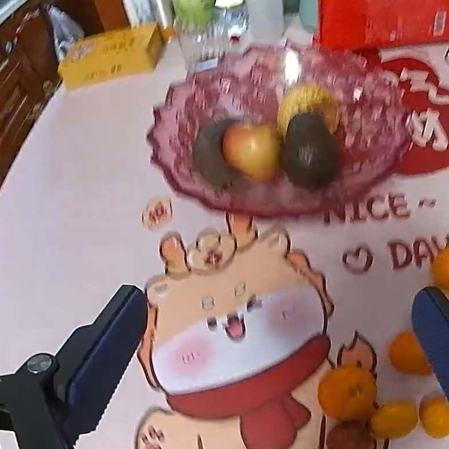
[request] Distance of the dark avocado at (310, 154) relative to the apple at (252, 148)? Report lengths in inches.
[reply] 2.2
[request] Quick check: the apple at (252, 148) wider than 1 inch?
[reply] yes
